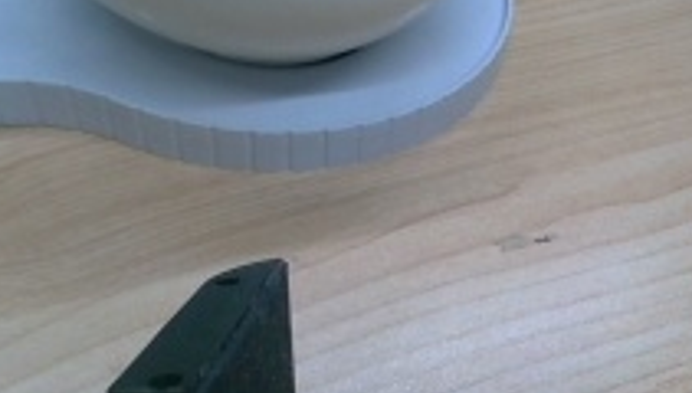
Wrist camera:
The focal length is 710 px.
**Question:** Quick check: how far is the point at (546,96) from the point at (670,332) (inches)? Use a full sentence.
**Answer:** The 3D distance between the point at (546,96) and the point at (670,332) comes to 3.7 in.

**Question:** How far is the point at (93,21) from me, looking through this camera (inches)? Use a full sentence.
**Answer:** From where the picture was taken, the point at (93,21) is about 8.8 in away.

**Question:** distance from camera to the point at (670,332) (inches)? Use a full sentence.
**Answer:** The distance between the lens and the point at (670,332) is 7.1 in.

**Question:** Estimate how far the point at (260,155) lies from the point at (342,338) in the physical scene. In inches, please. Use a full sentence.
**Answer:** The point at (342,338) and the point at (260,155) are 2.3 in apart.

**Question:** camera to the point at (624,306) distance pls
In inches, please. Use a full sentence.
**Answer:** From the look of it, the point at (624,306) is 7.3 in from the camera.

